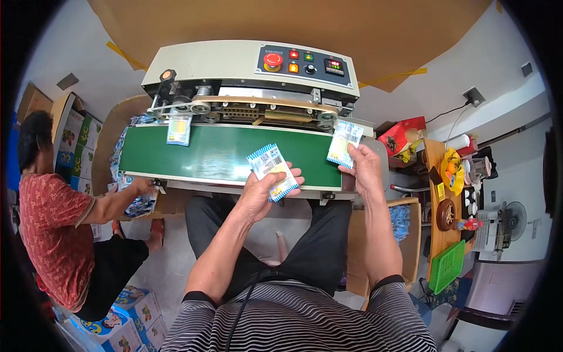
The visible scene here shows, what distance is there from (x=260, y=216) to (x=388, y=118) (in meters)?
0.860

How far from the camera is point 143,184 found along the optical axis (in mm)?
577

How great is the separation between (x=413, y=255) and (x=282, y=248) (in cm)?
65.5

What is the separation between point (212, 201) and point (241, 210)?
1.089 ft

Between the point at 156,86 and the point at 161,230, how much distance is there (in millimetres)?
937

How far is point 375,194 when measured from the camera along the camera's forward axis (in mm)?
342

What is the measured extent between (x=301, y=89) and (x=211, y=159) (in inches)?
10.51

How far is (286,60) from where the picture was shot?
35.7 cm

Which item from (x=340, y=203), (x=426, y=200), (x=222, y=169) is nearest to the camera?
(x=222, y=169)

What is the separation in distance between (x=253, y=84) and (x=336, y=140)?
0.233 meters

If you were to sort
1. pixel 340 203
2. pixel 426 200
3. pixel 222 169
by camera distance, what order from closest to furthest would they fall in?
pixel 222 169, pixel 340 203, pixel 426 200

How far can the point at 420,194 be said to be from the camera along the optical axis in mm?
1171

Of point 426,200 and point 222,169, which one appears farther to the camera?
point 426,200

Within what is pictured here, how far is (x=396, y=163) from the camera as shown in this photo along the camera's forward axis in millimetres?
1047

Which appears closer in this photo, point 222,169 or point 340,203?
point 222,169

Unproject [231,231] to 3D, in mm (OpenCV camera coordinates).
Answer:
(-102, 116, 328)

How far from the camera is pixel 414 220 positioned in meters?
0.636

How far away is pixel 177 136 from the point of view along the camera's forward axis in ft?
1.244

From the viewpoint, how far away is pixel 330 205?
0.618 metres

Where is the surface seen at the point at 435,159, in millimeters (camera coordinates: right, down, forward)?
(819, -70, 704)

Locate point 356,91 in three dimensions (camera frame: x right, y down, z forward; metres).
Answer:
(0.175, -0.194, 0.374)

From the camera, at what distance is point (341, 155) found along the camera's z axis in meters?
0.413
